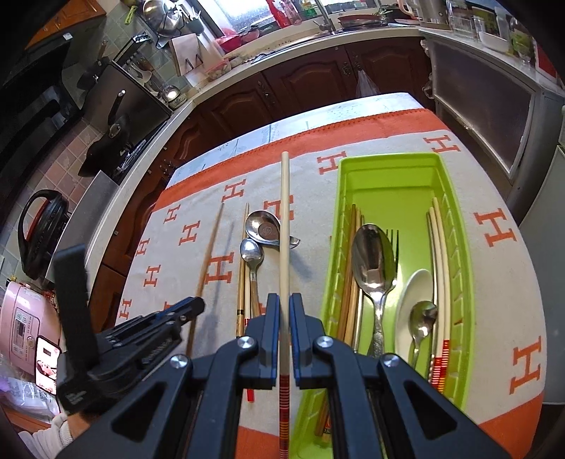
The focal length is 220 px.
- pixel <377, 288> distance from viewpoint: 17.0 cm
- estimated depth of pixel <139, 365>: 9.9 cm
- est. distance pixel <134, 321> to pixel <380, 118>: 46.2 cm
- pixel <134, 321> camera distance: 17.5 cm
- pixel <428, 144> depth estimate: 23.7 cm
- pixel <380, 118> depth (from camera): 30.5 cm
